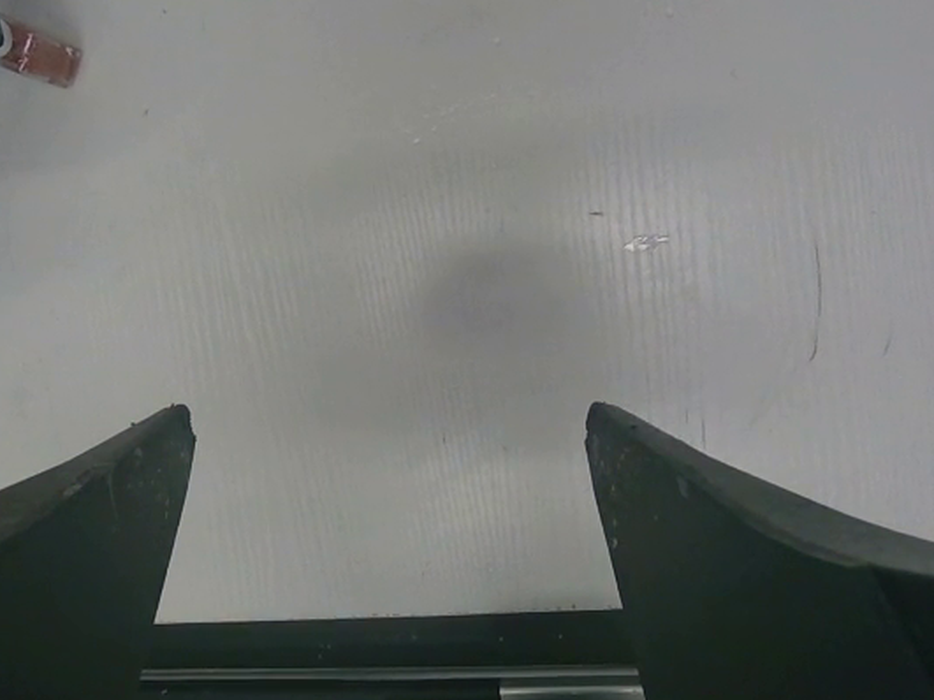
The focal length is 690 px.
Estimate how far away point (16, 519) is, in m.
0.085
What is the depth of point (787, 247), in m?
0.278
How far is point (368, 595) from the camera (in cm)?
33.7
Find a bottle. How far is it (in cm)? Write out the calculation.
Location: (43, 60)
Edge pixels: (11, 45), (78, 67)
Size in the image = √((78 − 11)² + (67 − 45)²) = 71 px
True size ≈ 3.1 cm
Depth = focal length × true size ÷ size in the image = 690 × 3.1 ÷ 71 = 30.1 cm
